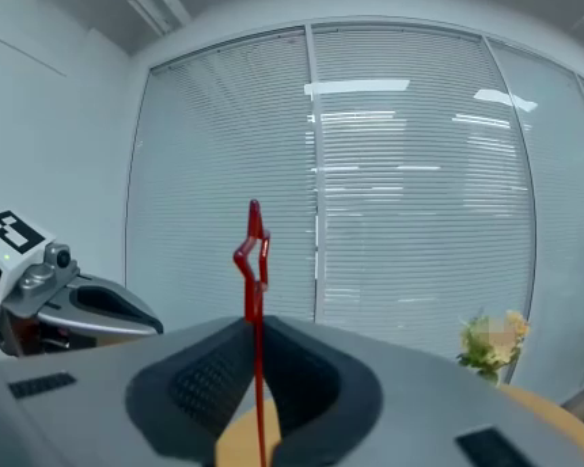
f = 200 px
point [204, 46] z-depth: 83.3 centimetres
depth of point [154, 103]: 89.0 centimetres
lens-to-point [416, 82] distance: 75.8 centimetres
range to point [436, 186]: 76.4 centimetres
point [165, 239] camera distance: 87.5 centimetres
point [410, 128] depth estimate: 77.2 centimetres
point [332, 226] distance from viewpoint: 81.9 centimetres
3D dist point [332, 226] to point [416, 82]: 78.7 centimetres
